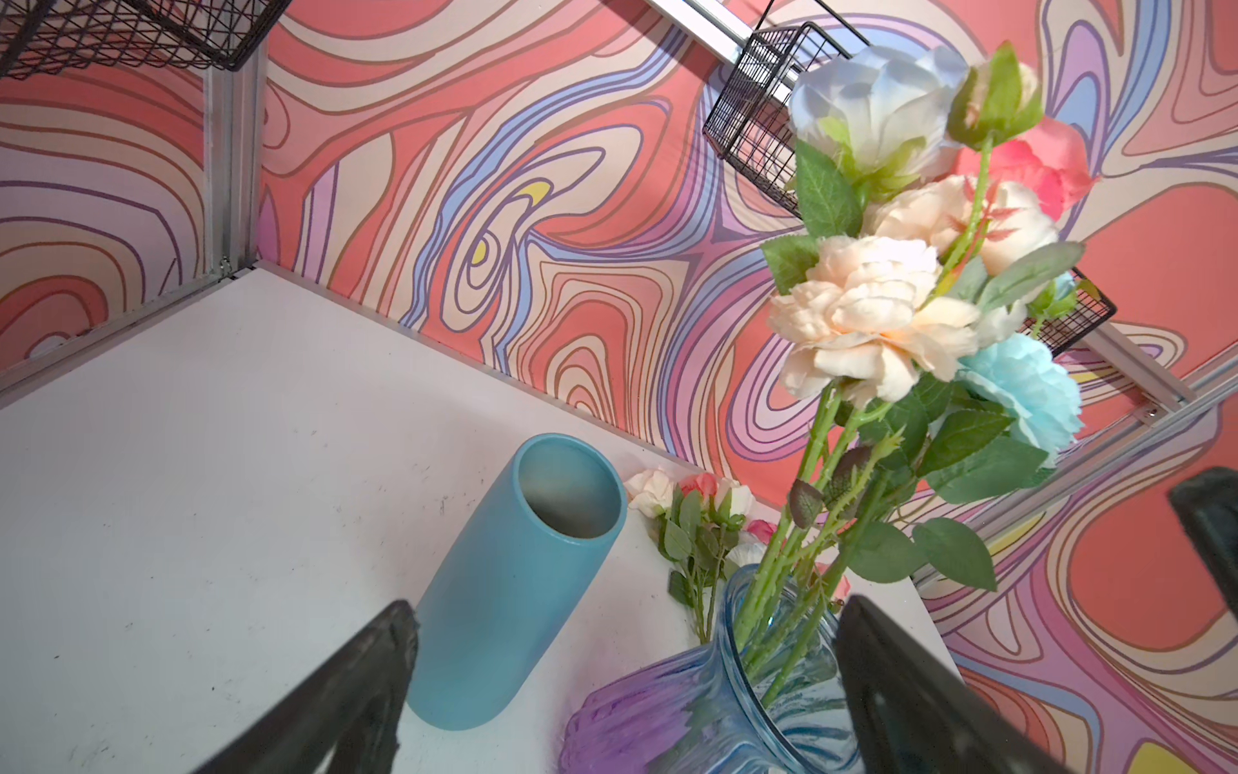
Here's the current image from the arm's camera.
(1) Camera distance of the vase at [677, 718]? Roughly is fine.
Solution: 25 centimeters.
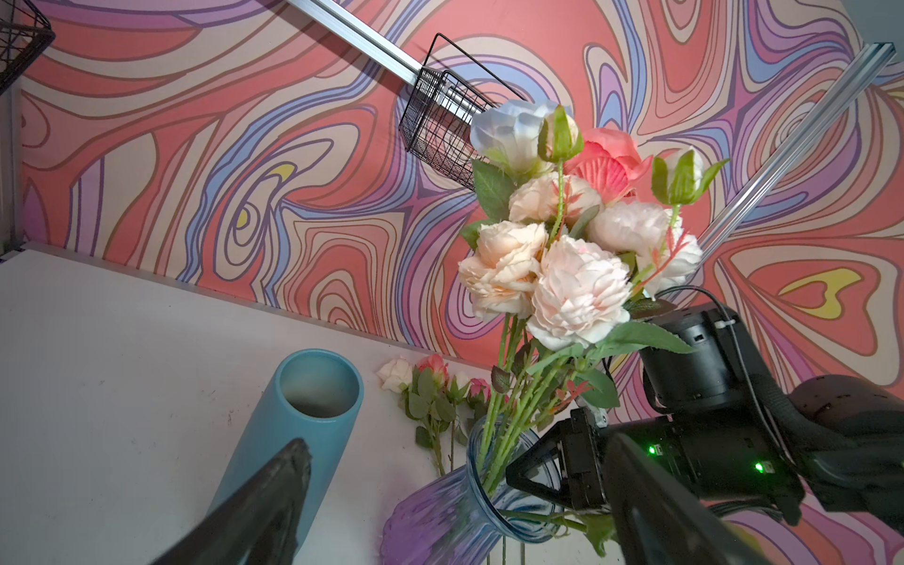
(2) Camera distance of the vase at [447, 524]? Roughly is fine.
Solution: 30 centimeters.
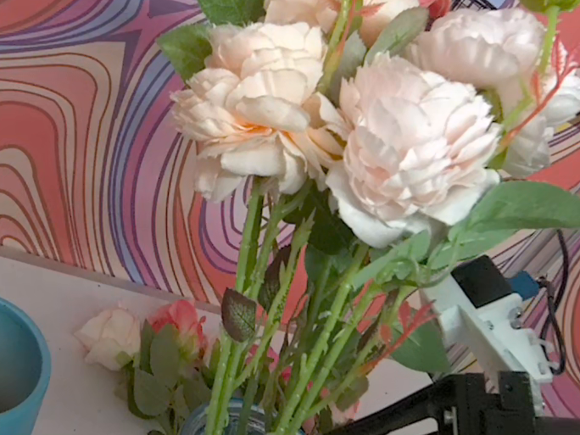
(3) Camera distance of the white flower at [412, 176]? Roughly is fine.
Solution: 19 centimeters.
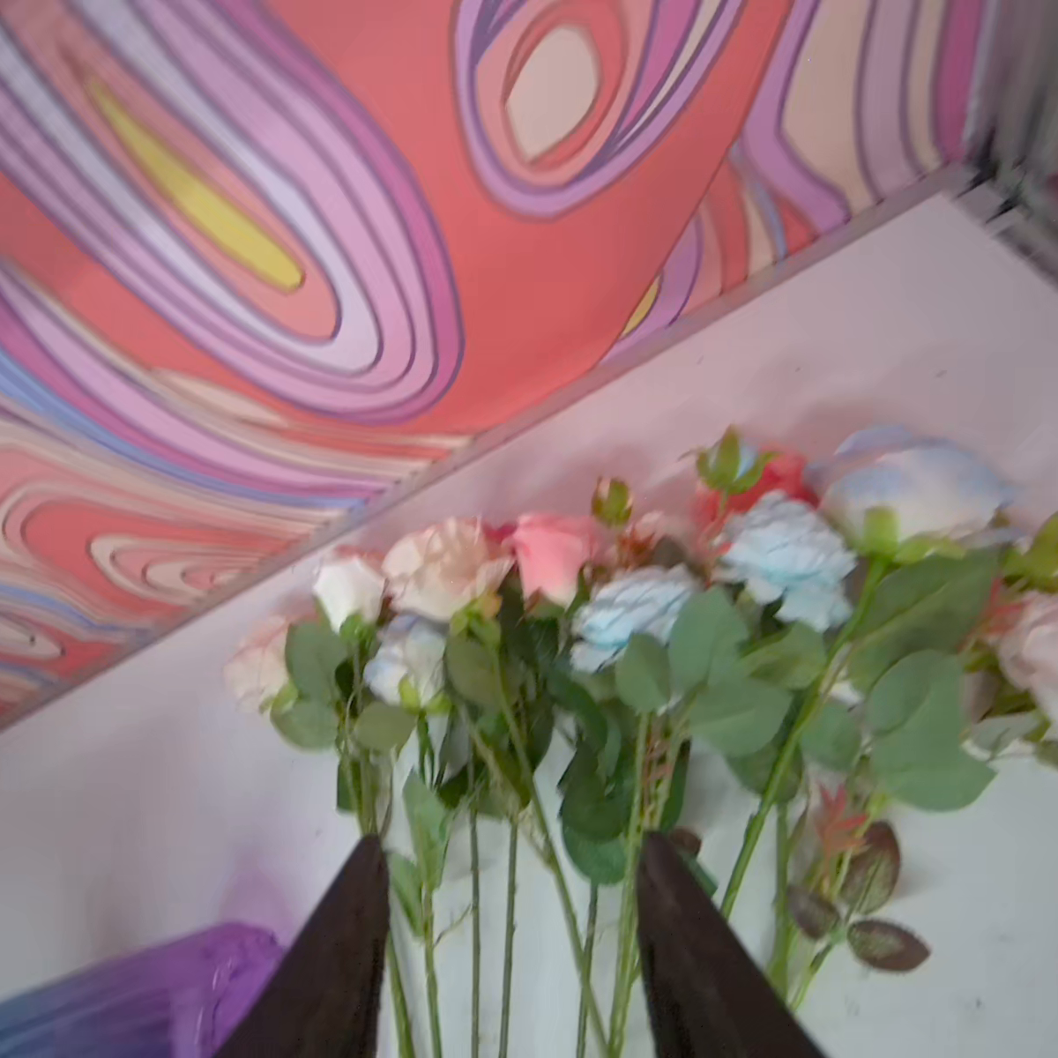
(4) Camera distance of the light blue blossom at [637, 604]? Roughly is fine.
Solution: 28 centimeters.
